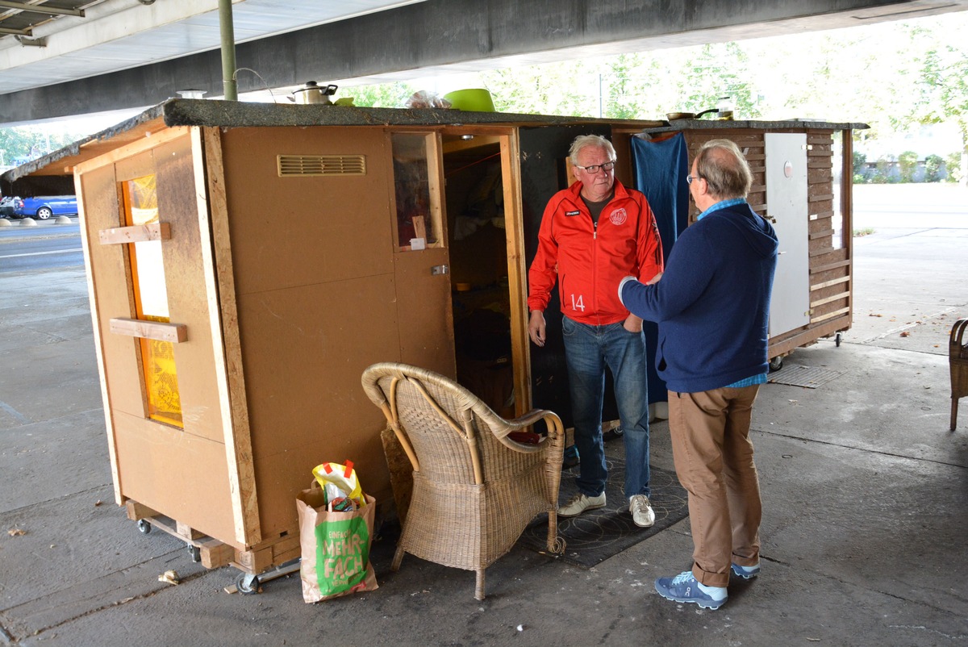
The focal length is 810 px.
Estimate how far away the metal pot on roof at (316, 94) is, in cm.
417.6
